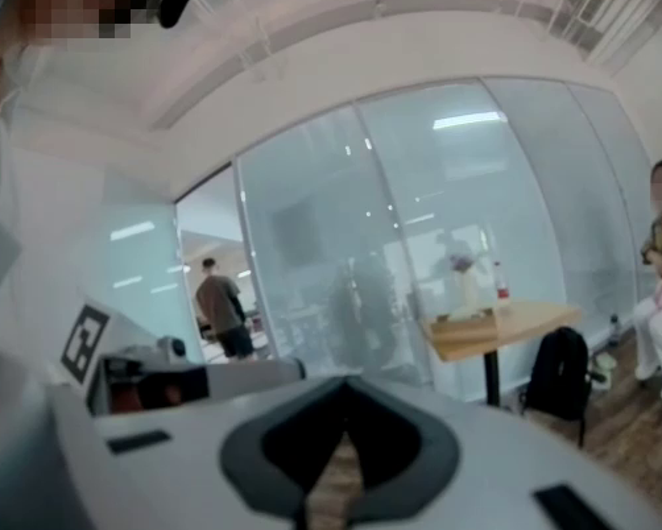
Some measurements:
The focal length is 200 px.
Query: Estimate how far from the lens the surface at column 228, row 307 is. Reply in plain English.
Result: The surface at column 228, row 307 appears at a camera distance of 211.1 cm.
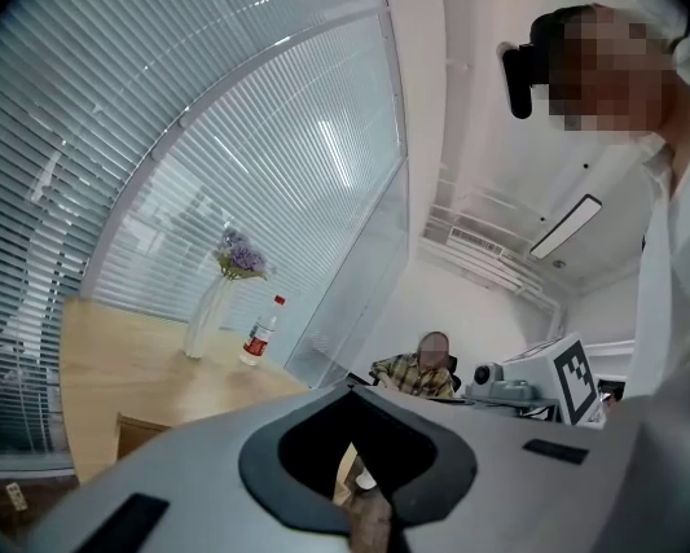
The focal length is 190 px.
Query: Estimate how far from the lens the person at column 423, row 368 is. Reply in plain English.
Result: The person at column 423, row 368 appears at a camera distance of 116.0 cm.
